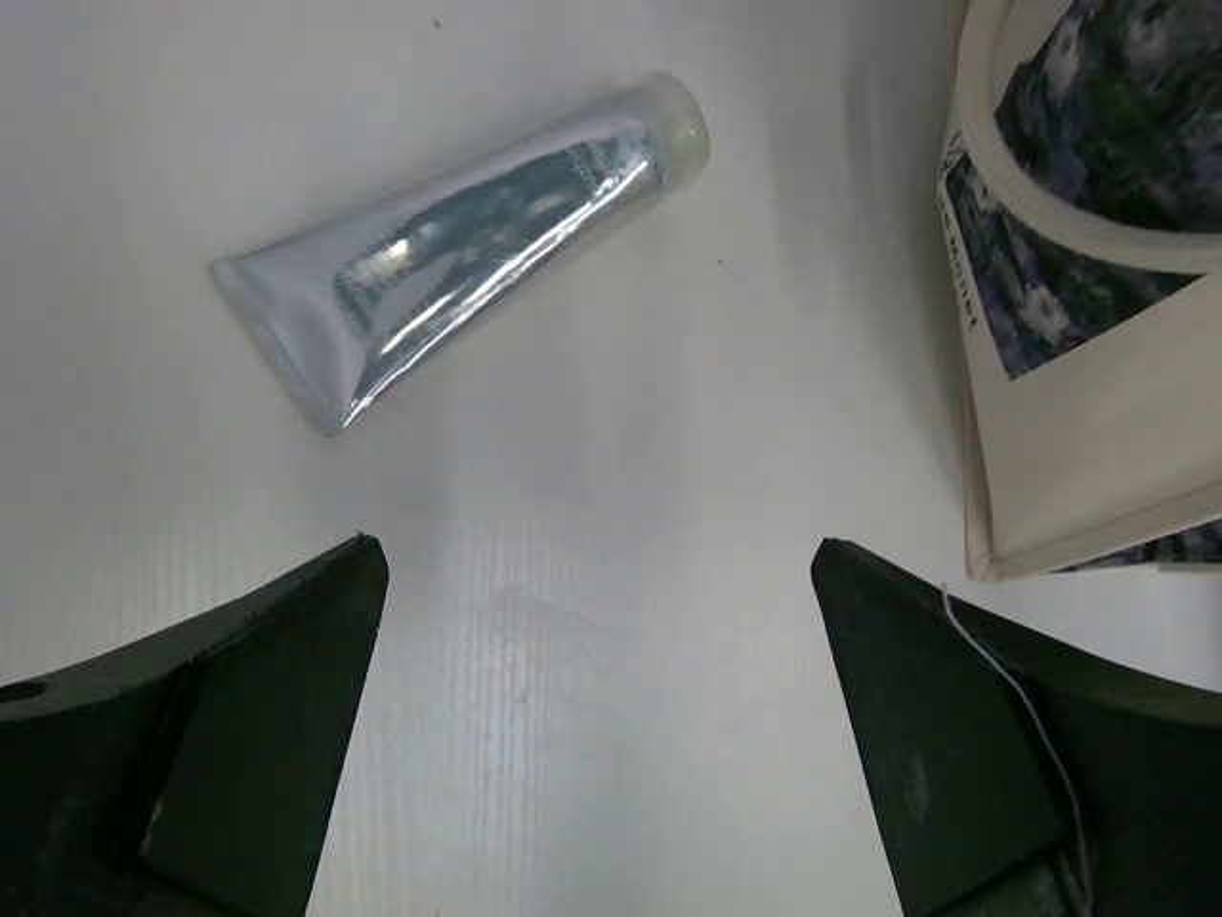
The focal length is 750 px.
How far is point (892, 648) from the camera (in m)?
0.11
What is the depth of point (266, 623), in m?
0.10
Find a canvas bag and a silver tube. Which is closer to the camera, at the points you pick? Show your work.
Canvas bag: at (1089, 440), depth ≈ 31.8 cm
Silver tube: at (449, 249), depth ≈ 28.9 cm
Depths: 28.9 < 31.8
Closer: silver tube
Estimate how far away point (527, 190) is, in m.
0.29
